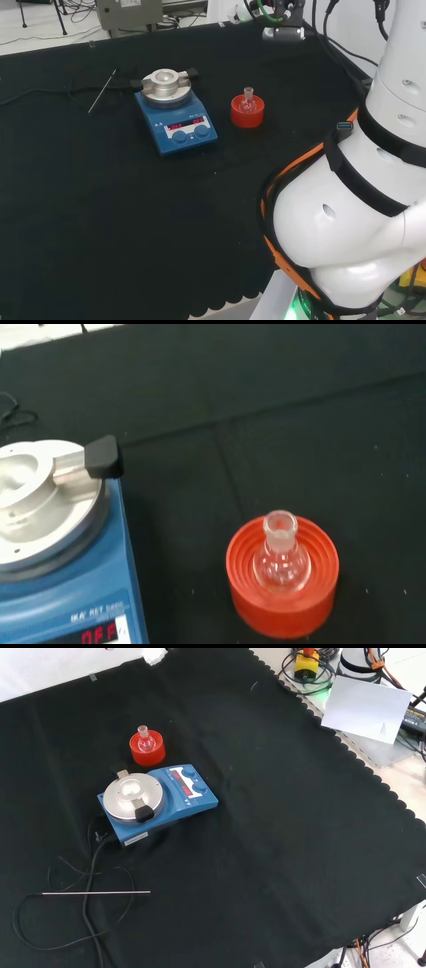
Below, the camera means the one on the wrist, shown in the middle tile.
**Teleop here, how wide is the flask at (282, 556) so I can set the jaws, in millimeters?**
44 mm

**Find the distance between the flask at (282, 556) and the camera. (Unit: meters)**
0.33 m

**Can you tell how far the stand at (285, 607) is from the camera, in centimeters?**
32 cm

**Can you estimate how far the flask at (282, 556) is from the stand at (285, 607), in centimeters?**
4 cm

